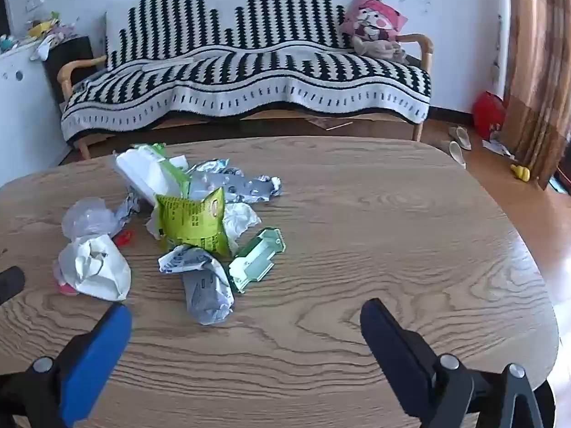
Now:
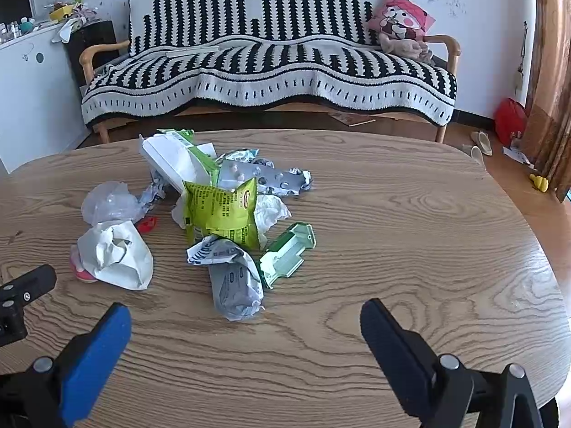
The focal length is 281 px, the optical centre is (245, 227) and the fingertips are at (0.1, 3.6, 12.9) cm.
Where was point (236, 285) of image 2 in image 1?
[207, 291]
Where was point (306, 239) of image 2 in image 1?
[275, 243]
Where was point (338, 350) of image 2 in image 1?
[311, 349]
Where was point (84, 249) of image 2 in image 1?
[64, 263]
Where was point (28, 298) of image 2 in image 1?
out of view
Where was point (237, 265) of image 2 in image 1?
[207, 272]
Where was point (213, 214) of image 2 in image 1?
[183, 224]
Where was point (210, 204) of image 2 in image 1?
[180, 215]
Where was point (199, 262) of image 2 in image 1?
[170, 271]
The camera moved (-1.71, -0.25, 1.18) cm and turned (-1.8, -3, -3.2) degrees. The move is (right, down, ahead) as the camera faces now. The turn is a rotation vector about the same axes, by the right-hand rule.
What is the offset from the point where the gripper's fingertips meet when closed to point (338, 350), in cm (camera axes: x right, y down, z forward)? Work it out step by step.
Match in image 1: (311, 349)
Lens distortion: too large to triangulate
Estimated depth ≈ 22.4 cm
Right of the camera ≈ 8.2 cm
Down from the camera ≈ 11.0 cm
From the fingertips = (right, down, depth) - fingertips = (8.2, 11.0, 22.4) - (0.1, 3.6, 12.9) = (8.1, 7.4, 9.5) cm
Between the fingers? no
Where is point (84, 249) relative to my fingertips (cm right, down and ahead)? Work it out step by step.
Match in image 1: (64, 263)
Lens distortion: too large to triangulate
Estimated depth ≈ 26.3 cm
Right of the camera ≈ -17.2 cm
Down from the camera ≈ 2.4 cm
From the fingertips = (right, down, depth) - fingertips = (-17.2, 2.4, 26.3) - (0.1, 3.6, 12.9) = (-17.3, -1.2, 13.4) cm
Between the fingers? no
